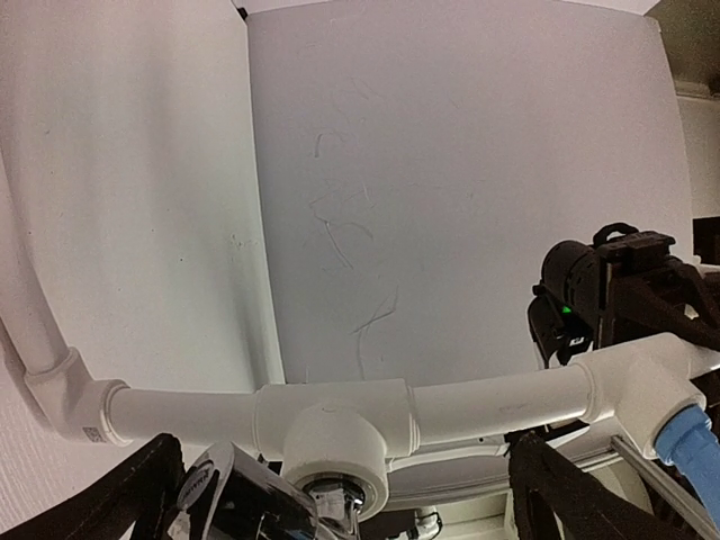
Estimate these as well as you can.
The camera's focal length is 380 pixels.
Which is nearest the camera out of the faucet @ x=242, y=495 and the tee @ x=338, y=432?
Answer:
The faucet.
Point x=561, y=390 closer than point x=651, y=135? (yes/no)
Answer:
Yes.
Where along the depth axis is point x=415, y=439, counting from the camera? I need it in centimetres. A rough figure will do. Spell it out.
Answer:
Fourteen centimetres.
